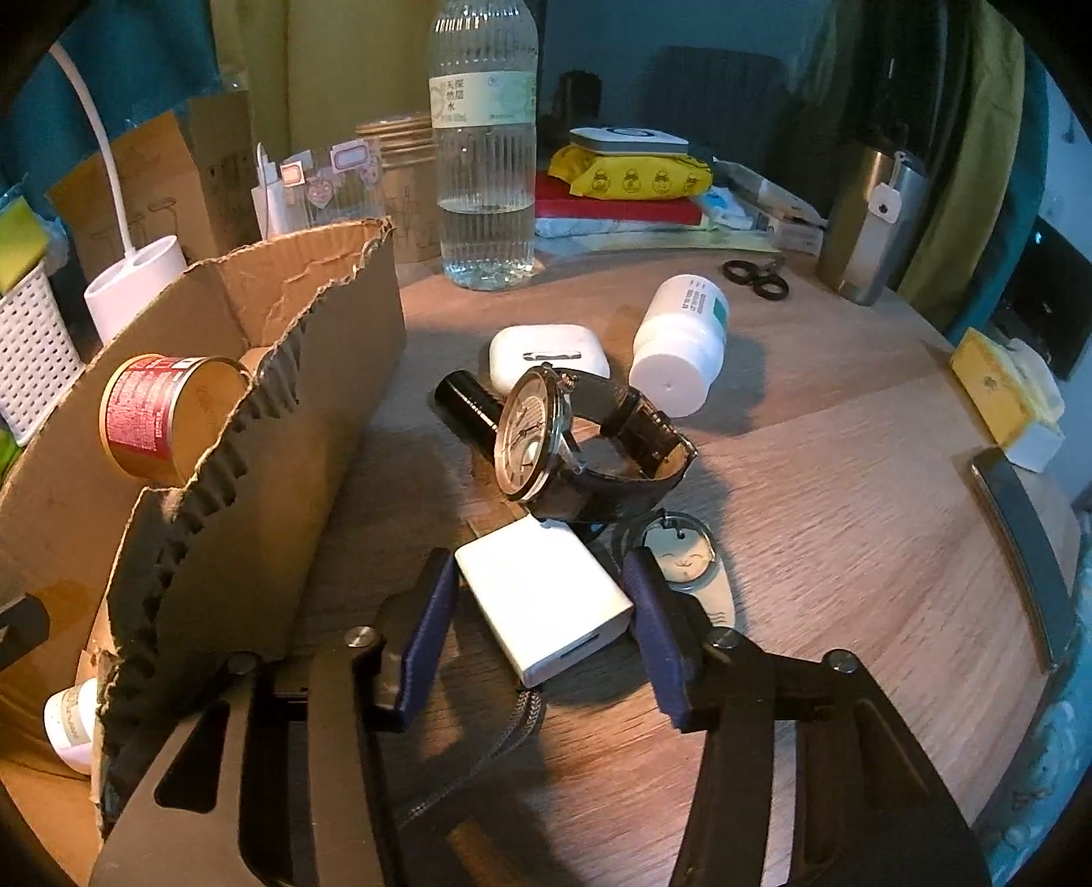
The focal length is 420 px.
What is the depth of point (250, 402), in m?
0.083
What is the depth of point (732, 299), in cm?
26.8
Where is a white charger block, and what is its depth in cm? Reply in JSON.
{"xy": [546, 600], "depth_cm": 10.3}
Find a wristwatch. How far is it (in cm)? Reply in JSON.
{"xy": [546, 437], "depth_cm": 11.1}
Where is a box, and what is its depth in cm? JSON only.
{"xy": [273, 409], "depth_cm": 9.4}
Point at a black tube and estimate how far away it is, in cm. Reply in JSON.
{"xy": [467, 409], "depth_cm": 16.3}
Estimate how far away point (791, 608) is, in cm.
12.5
